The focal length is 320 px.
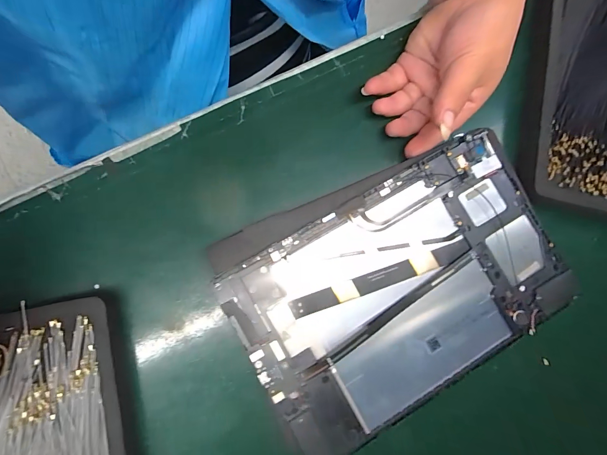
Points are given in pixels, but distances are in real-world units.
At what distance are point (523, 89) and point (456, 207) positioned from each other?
0.144 meters

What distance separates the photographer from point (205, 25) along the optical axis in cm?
21.6

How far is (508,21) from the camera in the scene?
9.39 inches

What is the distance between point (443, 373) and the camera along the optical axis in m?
0.243

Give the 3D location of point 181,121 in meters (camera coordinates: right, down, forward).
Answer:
(-0.101, -0.088, 0.256)

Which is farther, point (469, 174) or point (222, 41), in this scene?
point (469, 174)

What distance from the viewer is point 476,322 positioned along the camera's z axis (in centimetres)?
25.2

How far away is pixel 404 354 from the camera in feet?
0.792

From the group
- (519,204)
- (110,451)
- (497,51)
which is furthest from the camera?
(519,204)

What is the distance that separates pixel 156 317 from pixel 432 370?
205mm

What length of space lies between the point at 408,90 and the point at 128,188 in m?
0.242

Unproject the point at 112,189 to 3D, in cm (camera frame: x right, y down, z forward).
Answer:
(-15.2, -3.0, 24.3)

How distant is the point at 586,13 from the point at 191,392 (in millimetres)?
471

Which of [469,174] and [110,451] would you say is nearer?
[110,451]

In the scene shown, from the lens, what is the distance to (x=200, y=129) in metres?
0.258

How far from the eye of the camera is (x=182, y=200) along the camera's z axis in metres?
0.254

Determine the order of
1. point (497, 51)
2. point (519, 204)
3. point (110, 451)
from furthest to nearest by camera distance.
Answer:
point (519, 204)
point (497, 51)
point (110, 451)

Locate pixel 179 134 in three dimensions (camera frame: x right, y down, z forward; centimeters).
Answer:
(-10.2, -7.6, 25.4)

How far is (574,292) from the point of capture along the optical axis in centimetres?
26.9

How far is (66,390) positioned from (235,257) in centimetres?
14.3

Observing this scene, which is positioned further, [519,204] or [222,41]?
[519,204]

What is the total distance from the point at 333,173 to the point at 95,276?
0.205 meters

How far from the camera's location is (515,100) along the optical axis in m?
0.312
